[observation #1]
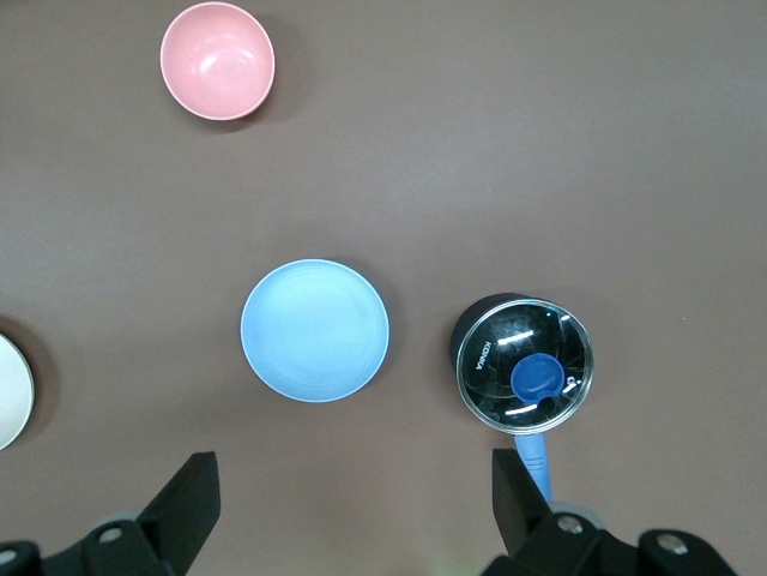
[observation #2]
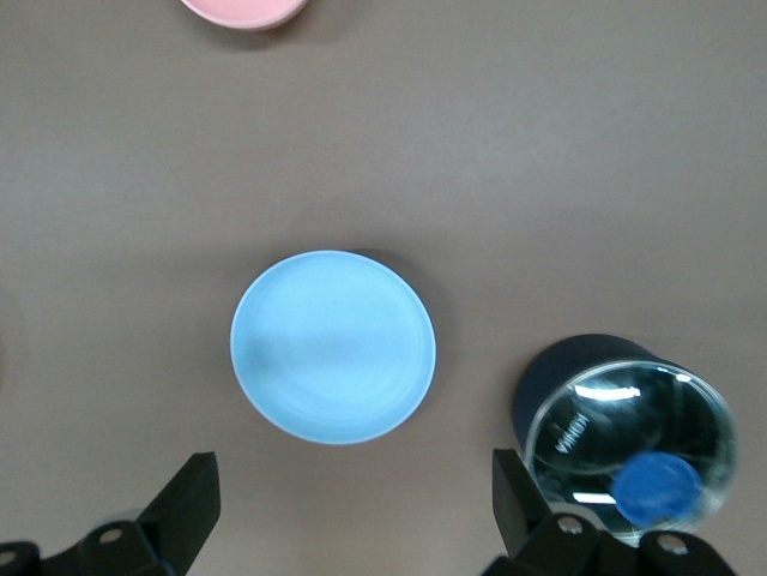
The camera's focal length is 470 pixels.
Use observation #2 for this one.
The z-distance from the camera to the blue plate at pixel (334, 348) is 47 cm.
